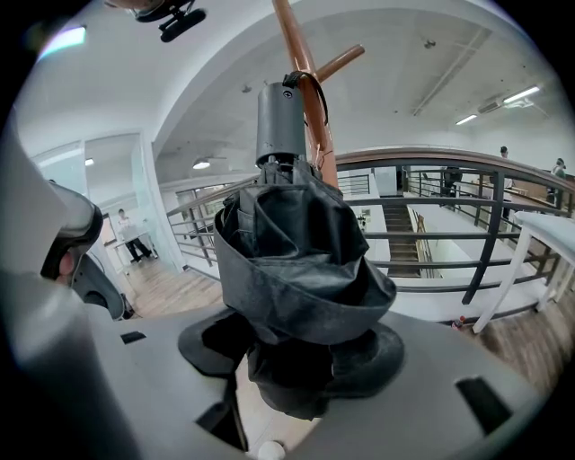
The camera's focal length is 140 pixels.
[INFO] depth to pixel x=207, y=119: 9 feet
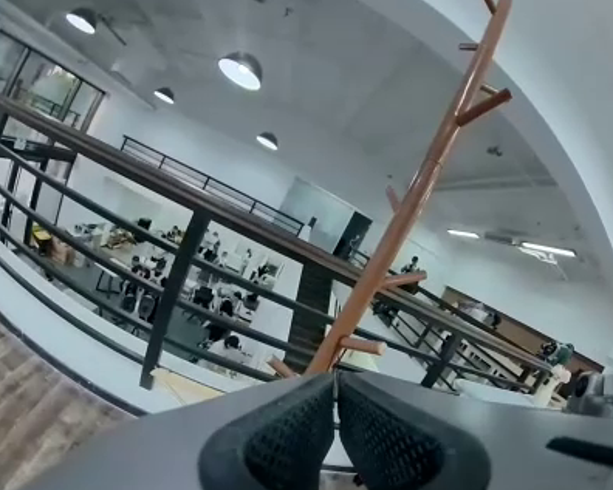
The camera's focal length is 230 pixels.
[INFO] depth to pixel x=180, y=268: 3 feet
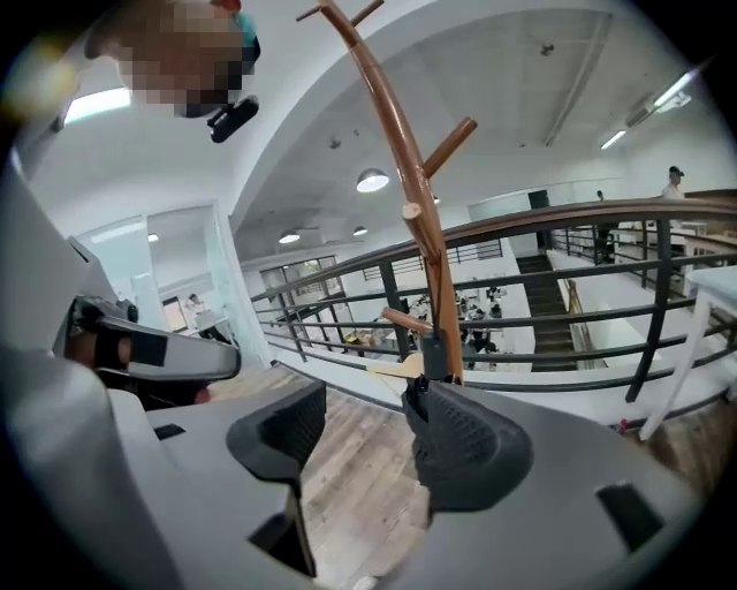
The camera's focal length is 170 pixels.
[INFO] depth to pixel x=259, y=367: 8 feet
